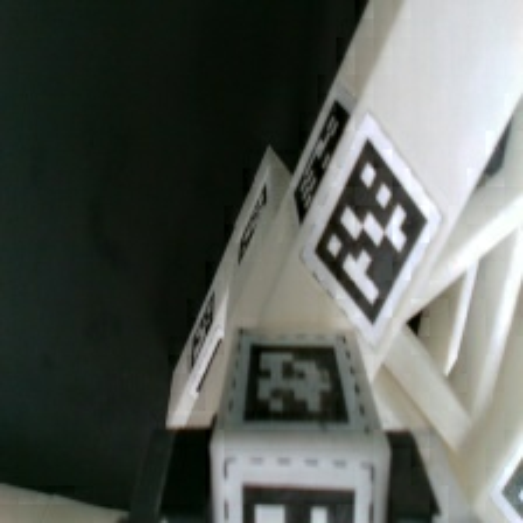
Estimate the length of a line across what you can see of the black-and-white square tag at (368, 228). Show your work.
Real size: about 2.6 cm
Opposite edges: (326, 204), (419, 257)
Size in the image = sqrt((419 - 326)^2 + (257 - 204)^2) = 107 px
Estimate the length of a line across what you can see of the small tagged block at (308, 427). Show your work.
Real size: about 3.0 cm
Opposite edges: (215, 427), (379, 427)
Size in the image = 379 - 215 = 164 px
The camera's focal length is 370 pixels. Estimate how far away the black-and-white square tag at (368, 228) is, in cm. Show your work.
Distance = focal length * real size / size in the image = 370 * 2.6 / 107 = 9.0 cm
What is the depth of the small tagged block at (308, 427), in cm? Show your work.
Distance = focal length * real size / size in the image = 370 * 3.0 / 164 = 6.8 cm
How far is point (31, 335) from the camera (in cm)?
20.4
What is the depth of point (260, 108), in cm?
18.1
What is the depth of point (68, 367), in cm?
20.8
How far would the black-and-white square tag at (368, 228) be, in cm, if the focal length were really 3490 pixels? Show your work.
Distance = focal length * real size / size in the image = 3490 * 2.6 / 107 = 84.8 cm
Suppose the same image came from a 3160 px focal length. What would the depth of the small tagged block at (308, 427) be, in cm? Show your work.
Distance = focal length * real size / size in the image = 3160 * 3.0 / 164 = 57.8 cm
